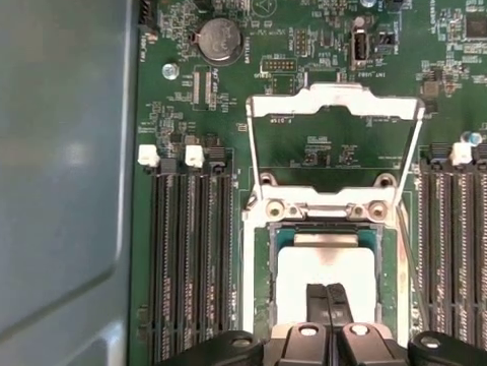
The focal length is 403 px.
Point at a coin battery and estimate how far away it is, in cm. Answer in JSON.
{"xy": [219, 40], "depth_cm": 18.6}
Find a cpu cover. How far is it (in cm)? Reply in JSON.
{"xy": [333, 96], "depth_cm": 13.3}
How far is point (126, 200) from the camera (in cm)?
18.4
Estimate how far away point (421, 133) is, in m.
0.187
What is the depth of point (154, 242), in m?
0.182
